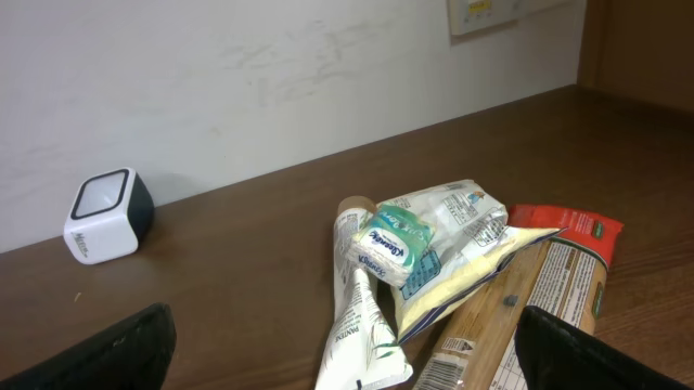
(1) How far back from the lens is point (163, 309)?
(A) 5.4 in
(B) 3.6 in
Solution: B
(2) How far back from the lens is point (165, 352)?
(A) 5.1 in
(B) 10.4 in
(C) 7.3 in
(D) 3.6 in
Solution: D
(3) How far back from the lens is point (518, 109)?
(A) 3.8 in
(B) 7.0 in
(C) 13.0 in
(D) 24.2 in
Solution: D
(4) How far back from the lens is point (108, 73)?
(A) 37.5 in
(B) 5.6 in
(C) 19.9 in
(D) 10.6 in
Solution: C
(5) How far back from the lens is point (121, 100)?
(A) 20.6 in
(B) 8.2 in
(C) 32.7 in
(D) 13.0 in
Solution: A
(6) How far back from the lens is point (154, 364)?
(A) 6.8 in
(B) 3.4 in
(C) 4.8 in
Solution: B
